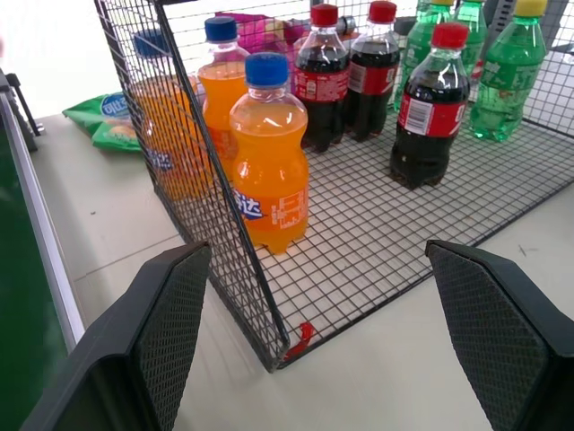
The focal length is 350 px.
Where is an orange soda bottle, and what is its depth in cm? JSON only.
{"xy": [267, 118], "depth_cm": 23.7}
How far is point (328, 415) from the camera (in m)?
0.206
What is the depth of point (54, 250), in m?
0.215
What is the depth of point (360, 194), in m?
0.372
